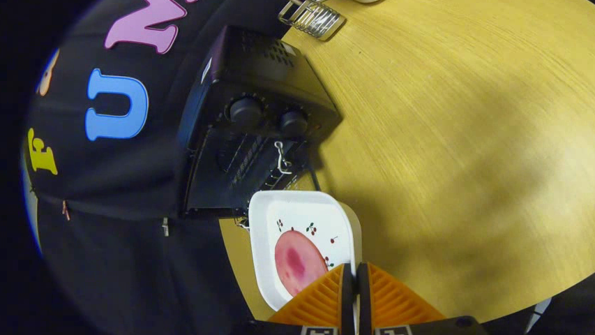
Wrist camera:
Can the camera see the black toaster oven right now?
Yes.
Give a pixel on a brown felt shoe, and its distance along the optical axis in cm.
No brown felt shoe in this image.
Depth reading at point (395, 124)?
About 25.3 cm.
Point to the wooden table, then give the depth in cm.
(499, 123), 15.2 cm
